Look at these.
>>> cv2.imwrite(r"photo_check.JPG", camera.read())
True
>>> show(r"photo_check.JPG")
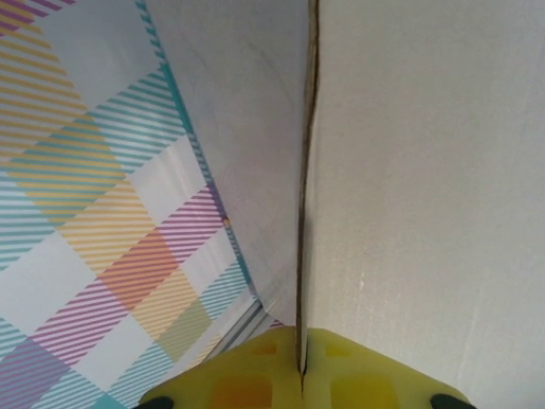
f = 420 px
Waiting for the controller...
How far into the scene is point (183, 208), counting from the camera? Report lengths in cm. 54.9
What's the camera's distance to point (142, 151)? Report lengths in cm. 46.3
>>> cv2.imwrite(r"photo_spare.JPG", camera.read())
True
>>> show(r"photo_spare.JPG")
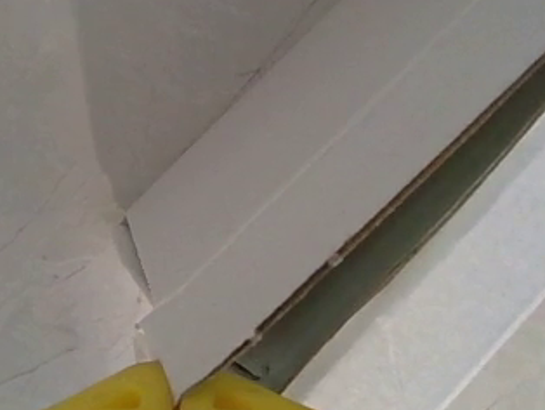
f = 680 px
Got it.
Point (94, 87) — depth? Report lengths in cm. 21.9
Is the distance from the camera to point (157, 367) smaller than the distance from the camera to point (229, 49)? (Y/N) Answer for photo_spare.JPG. Y.
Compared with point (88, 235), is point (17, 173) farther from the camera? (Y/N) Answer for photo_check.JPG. N.
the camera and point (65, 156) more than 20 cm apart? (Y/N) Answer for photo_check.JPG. Y.
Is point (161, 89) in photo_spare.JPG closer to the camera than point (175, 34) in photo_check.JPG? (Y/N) Y.
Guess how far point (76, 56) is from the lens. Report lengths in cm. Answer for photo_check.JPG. 36.8
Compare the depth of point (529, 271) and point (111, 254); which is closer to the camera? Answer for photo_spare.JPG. point (529, 271)
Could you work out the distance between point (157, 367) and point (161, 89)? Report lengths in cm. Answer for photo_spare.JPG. 15.1
